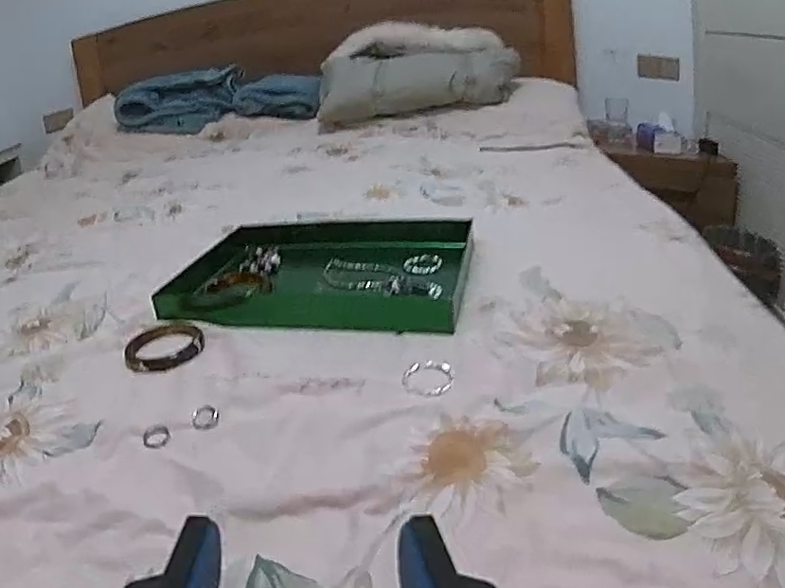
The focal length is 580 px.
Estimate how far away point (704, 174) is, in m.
1.359
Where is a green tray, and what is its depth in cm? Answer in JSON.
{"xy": [452, 308], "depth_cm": 47.0}
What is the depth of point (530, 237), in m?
0.645
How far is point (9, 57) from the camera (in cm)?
203.3
